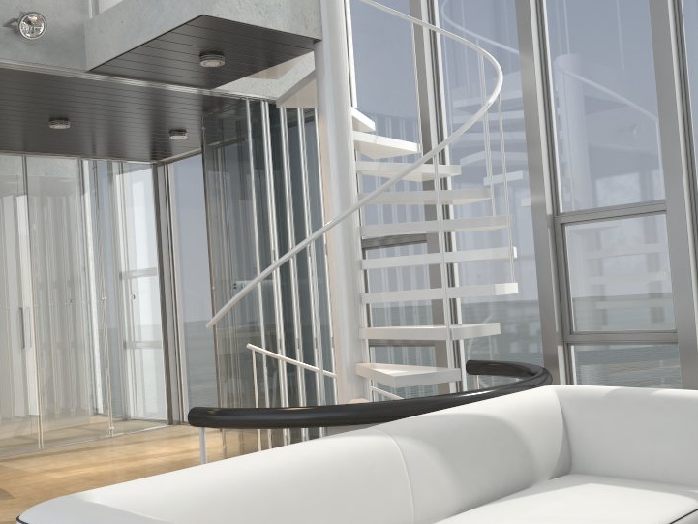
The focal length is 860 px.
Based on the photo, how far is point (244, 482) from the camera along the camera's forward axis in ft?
8.43

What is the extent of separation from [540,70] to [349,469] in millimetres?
3575

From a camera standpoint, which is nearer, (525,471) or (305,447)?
(305,447)

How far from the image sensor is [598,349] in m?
5.38

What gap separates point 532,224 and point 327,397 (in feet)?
7.16

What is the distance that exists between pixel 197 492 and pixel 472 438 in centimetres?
123

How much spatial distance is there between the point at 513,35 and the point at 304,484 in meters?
4.00

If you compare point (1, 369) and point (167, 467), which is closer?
point (167, 467)

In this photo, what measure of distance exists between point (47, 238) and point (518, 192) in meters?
4.51

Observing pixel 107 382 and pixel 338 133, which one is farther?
pixel 107 382

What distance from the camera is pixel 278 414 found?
397 cm

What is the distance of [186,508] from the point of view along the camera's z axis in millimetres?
2406

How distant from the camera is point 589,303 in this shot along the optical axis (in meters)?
5.42

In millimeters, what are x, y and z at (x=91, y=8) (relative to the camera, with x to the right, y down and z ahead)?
(-1601, -1578, 5360)

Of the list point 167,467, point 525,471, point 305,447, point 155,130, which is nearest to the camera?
point 305,447

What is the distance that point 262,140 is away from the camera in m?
6.35

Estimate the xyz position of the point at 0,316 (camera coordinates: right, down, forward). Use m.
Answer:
(-3.07, 0.48, 7.62)

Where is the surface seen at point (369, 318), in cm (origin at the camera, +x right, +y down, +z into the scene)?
(16, 45, 682)

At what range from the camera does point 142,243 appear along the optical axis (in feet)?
28.4

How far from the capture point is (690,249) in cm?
484

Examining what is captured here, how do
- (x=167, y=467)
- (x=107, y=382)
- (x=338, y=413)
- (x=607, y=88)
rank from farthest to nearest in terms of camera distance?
(x=107, y=382), (x=167, y=467), (x=607, y=88), (x=338, y=413)

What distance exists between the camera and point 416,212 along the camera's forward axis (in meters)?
6.44

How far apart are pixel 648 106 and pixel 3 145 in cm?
533
